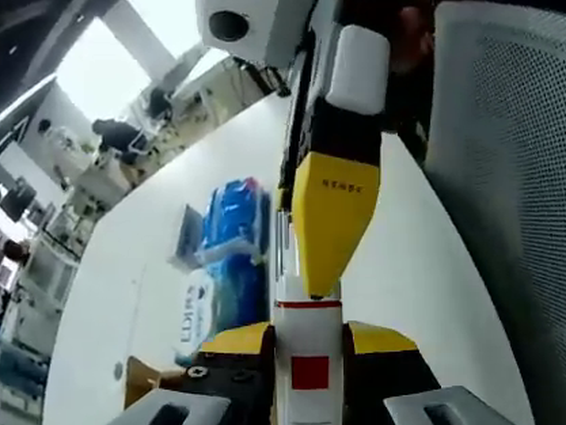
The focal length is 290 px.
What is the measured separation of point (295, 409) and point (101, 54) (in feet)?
19.483

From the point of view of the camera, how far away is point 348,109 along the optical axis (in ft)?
0.314

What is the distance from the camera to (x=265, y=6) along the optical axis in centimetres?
11.4

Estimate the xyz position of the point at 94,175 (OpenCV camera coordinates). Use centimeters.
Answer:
(-231.1, -41.7, 294.8)

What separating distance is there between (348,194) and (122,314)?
0.614 meters

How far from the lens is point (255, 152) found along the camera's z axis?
0.603 meters

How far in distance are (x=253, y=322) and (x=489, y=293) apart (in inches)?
10.35

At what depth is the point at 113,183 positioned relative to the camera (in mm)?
3124

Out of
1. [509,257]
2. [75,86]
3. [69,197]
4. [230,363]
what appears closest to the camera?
[230,363]

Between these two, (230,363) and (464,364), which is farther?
(464,364)

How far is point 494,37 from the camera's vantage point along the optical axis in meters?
0.141

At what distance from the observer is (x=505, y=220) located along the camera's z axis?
0.641 feet

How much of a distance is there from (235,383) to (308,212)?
2.33 inches

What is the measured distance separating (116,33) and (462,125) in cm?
571.1

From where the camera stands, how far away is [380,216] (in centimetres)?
33.1

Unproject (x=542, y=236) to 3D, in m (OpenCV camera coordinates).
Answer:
(0.190, 0.021, 0.148)

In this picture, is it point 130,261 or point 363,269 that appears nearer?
point 363,269

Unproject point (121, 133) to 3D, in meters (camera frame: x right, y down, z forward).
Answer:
(-1.967, -0.922, 2.997)

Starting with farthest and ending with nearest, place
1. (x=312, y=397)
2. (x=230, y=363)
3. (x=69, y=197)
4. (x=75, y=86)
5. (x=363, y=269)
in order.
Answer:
(x=75, y=86), (x=69, y=197), (x=363, y=269), (x=312, y=397), (x=230, y=363)

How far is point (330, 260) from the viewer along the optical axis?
0.098 m

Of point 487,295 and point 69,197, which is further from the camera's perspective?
point 69,197

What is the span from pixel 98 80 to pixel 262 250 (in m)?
5.760

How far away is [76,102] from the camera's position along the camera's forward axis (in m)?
4.347
